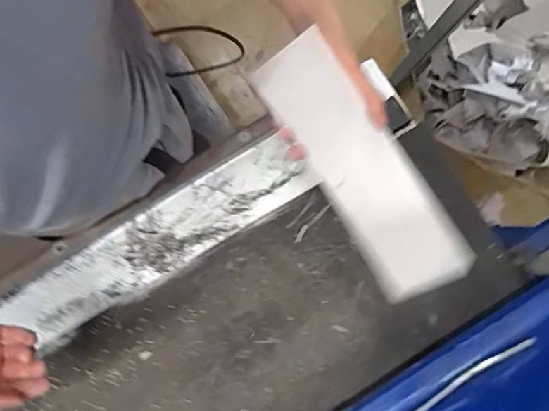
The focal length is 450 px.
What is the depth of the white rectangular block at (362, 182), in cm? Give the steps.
Endpoints: (279, 50), (438, 288)
Actual size ≈ 30.4 cm
Size in the image = √((438 − 279)² + (288 − 50)²) = 286 px
Distance = focal length × actual size ÷ size in the image = 450 × 30.4 ÷ 286 = 47.8 cm
